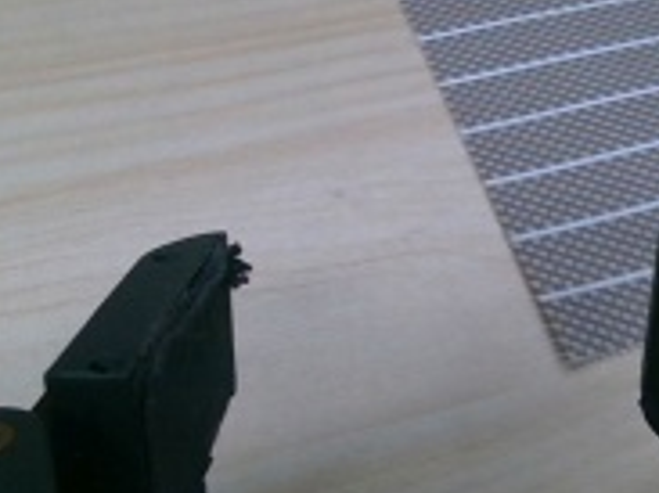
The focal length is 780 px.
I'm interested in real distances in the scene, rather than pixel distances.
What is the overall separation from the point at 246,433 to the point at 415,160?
0.061 metres

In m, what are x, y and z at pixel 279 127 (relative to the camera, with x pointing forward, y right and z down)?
(0.155, -0.009, -0.023)

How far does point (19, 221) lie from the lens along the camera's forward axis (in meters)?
0.146

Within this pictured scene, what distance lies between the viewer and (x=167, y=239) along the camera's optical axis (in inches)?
5.65

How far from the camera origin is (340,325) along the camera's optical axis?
13.4 centimetres

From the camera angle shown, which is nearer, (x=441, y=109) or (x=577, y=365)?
(x=577, y=365)

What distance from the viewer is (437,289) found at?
13.7cm

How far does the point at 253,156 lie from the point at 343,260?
2.9cm

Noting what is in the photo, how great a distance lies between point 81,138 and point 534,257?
0.089 m

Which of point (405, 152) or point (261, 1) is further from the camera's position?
point (261, 1)

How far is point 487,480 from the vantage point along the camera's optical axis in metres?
0.121

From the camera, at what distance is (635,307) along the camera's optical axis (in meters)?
0.135

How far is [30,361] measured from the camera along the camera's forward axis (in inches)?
5.22

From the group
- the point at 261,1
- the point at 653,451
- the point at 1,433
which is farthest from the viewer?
the point at 261,1

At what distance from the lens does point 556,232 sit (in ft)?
0.467

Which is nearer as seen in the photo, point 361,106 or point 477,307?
point 477,307

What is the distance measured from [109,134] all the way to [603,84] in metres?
0.100

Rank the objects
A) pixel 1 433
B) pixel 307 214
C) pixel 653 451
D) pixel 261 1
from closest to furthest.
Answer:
pixel 1 433 → pixel 653 451 → pixel 307 214 → pixel 261 1

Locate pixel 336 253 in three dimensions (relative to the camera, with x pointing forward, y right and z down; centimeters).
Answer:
(14.1, 0.2, 0.1)

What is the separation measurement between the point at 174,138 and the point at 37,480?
10.0 centimetres

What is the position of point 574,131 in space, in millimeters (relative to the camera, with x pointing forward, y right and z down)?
(153, 49, -23)

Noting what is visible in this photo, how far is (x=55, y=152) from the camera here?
0.153 metres
